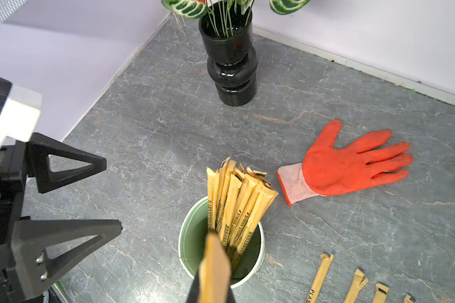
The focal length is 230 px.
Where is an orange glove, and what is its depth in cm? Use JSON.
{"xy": [354, 168], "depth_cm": 40.8}
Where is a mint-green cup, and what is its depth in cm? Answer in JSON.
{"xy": [193, 233], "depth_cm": 30.4}
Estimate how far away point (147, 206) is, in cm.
48.6
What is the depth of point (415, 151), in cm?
40.6
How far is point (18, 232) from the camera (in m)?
0.16
